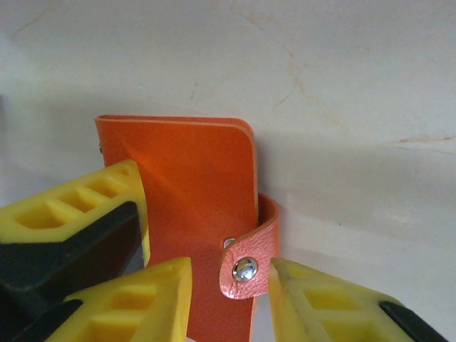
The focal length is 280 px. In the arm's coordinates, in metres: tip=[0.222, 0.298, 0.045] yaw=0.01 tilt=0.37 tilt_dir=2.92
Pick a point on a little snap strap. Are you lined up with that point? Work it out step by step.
Little snap strap: pixel (246, 267)
Where the gripper would land: (237, 258)
Offset right in the picture: about 0.003 m
Offset up in the picture: about -0.006 m
Picture right, in the arm's axes = (cos(yaw), sin(yaw)) = (cos(0.01), sin(0.01)) = (1.000, 0.010)
Picture up, in the arm's axes = (-sin(yaw), cos(yaw)) = (-0.010, 1.000)
Move = offset right * picture right + offset up * picture up = 0.003 * (1.000, 0.010) + (-0.006) * (-0.010, 1.000) = (0.003, -0.006) m
Goal = tip + move = (0.222, 0.298) + (0.003, -0.006) = (0.225, 0.292) m
Distance to move = sqrt(0.003^2 + (-0.006)^2) = 0.007 m
Lined up (within 0.02 m)? 0.007 < 0.02, so yes
